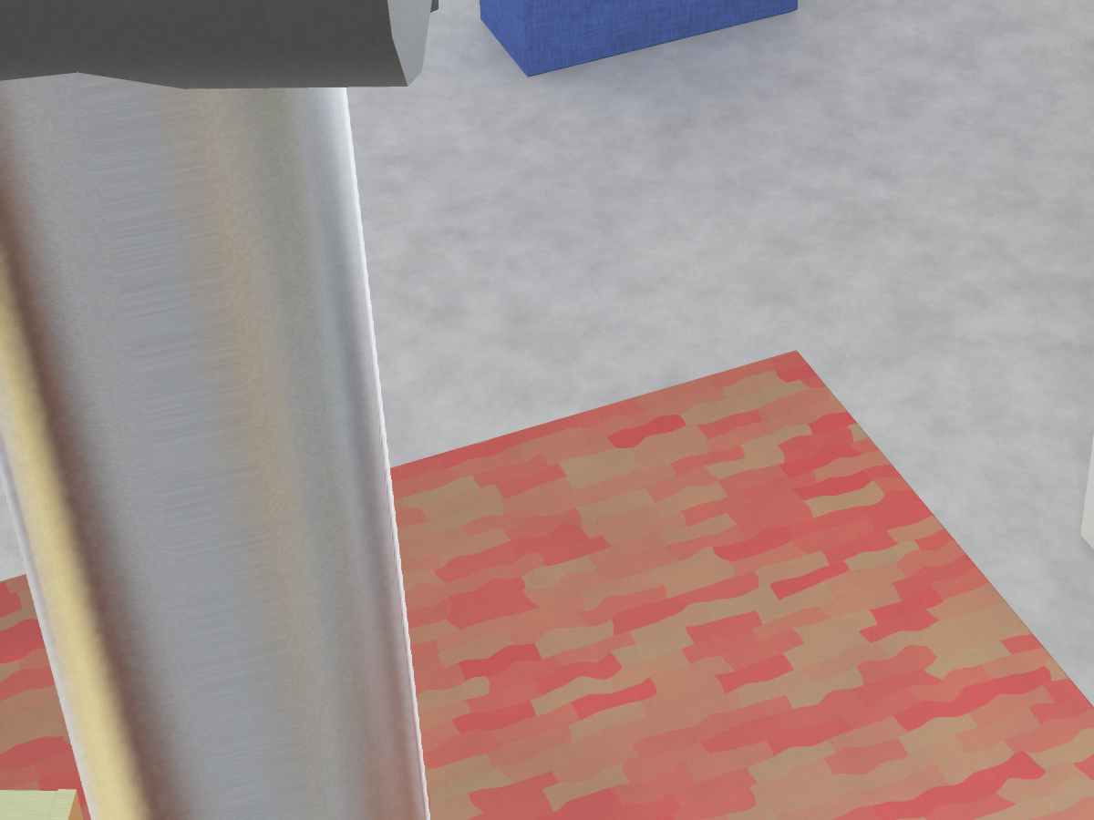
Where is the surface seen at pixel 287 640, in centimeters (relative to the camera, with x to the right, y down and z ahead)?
(-5.4, 4.8, 51.7)

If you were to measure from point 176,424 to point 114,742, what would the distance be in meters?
0.10

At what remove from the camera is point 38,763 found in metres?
1.23

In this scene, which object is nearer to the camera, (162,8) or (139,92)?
(162,8)

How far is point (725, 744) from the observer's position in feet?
4.01

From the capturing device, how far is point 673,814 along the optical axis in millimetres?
1188

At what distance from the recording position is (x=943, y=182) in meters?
3.22

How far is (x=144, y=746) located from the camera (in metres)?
0.54

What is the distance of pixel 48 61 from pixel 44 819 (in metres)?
0.58

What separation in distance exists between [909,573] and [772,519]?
0.272ft

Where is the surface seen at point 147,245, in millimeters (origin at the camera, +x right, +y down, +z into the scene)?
(-71, -29, 440)

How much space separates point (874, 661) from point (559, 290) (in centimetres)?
182.7

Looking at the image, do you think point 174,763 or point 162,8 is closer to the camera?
point 162,8

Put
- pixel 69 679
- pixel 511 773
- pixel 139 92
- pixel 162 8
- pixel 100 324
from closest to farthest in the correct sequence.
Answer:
pixel 162 8 → pixel 139 92 → pixel 100 324 → pixel 69 679 → pixel 511 773

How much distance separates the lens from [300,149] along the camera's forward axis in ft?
1.47

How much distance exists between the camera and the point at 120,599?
0.50m

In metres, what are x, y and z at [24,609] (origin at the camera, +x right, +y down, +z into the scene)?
(-0.277, 0.106, 1.316)

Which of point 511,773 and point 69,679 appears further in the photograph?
point 511,773

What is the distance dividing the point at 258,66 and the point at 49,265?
0.06m

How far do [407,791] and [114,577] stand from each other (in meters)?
0.12

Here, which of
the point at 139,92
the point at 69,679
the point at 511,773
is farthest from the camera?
the point at 511,773

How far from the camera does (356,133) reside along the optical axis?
3.36 metres

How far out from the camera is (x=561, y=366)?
294.3 cm
